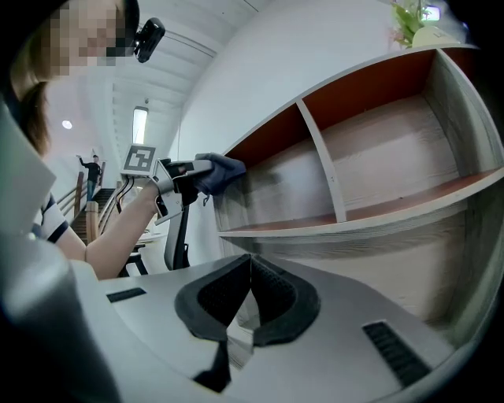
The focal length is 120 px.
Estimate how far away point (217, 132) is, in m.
0.582
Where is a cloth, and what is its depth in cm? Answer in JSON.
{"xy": [228, 170], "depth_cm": 29.9}
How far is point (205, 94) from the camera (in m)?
0.778
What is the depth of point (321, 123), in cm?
22.2
